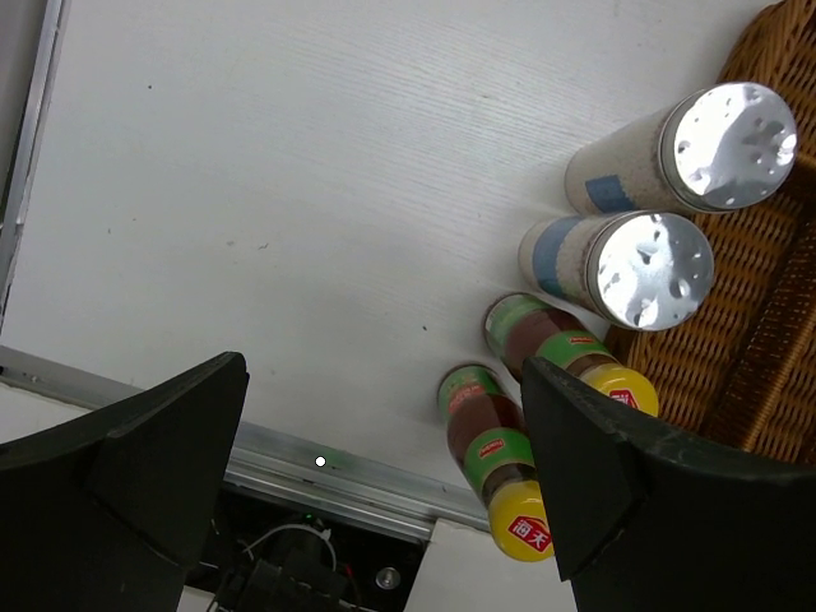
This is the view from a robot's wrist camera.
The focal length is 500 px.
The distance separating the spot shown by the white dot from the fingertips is 29cm.
